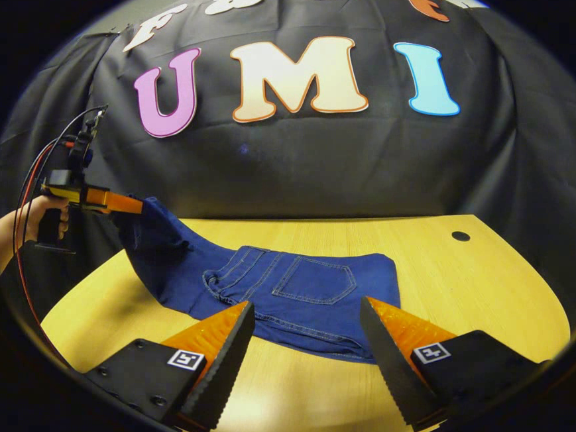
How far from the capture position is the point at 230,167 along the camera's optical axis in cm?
59.8

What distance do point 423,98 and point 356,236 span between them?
48.4 centimetres

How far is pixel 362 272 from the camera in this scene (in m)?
0.344

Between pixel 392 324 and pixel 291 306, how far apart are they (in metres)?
0.230

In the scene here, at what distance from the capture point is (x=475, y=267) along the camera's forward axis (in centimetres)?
32.1

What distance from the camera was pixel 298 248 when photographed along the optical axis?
508mm

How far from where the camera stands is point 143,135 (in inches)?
22.55

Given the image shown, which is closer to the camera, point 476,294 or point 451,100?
point 476,294

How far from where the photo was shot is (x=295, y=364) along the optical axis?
0.693 ft

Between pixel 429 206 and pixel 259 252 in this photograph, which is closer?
pixel 259 252

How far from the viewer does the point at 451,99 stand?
37.9 cm

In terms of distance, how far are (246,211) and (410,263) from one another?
0.504m

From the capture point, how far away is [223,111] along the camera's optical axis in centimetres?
50.8

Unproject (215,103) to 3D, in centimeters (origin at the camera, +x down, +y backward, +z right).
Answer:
(-35.6, -49.6, -21.1)

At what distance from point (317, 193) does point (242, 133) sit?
11.29 inches

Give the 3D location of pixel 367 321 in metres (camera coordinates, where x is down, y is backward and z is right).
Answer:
(0.080, -0.117, 0.051)

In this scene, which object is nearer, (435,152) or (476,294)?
(476,294)

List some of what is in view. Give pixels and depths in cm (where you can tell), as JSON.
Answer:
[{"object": "cuffs", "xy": [155, 228]}, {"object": "blue jeans", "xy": [304, 287], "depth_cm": 33.4}, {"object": "yellow table", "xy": [476, 287], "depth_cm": 26.5}]
